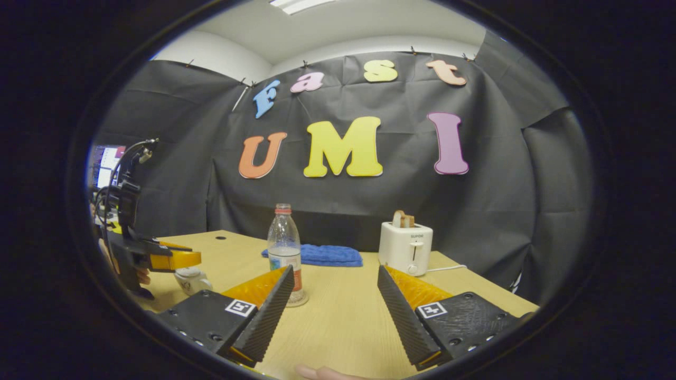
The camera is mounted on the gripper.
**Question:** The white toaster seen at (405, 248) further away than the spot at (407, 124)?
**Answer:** no

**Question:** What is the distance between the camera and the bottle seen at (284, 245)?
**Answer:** 27.8 centimeters

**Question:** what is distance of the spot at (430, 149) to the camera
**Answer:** 58.2 centimeters

